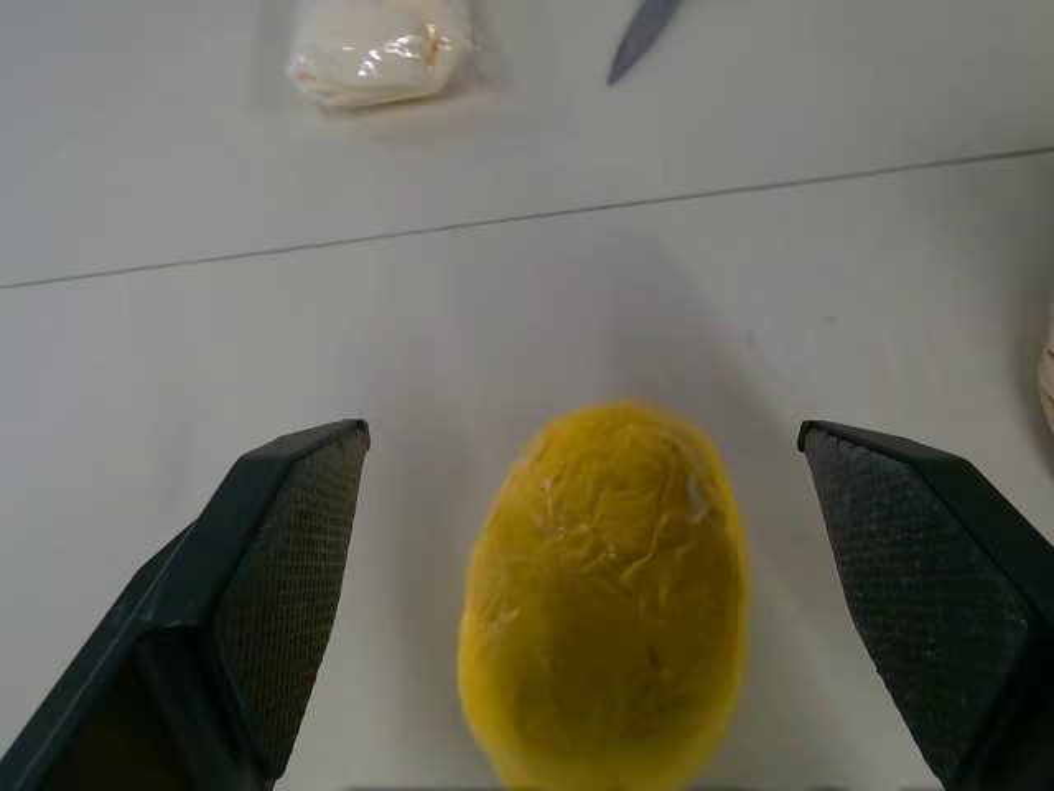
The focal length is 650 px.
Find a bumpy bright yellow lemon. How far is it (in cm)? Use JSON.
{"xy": [601, 651], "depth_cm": 10.0}
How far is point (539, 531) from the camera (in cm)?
11.1
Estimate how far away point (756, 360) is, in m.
0.18
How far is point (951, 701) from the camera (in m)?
0.07
